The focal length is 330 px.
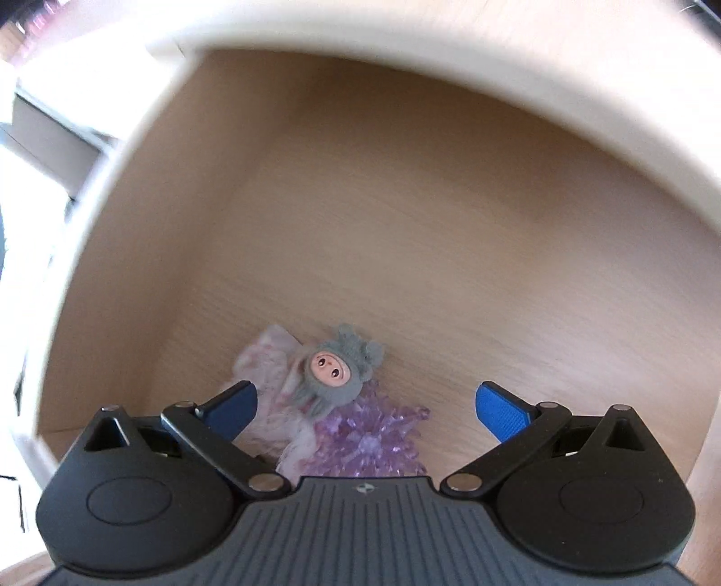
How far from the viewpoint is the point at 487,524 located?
46mm

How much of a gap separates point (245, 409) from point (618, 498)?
0.380 feet

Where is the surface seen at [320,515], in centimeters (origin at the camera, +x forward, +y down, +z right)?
(4.9, 3.4, -0.8)

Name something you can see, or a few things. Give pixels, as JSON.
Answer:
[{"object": "pale pink wrapper", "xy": [275, 379]}, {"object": "drawer floor", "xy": [451, 253]}, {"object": "purple crystal-like ornament", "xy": [374, 437]}]

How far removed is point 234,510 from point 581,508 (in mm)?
62

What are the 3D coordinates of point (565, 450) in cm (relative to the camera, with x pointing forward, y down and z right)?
(7.9, 4.0, 5.6)

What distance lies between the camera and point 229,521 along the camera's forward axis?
0.045 meters

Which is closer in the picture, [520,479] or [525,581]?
[525,581]

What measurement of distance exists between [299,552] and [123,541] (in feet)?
0.096

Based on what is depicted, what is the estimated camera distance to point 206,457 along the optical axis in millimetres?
63

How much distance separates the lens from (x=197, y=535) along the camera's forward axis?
40mm

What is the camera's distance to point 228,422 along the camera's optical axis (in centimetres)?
10.2

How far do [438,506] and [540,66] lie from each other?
14.1cm

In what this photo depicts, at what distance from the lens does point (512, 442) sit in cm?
7.1

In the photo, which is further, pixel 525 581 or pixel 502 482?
pixel 502 482

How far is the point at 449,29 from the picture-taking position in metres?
0.097

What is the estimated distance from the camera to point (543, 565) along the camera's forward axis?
3.5cm
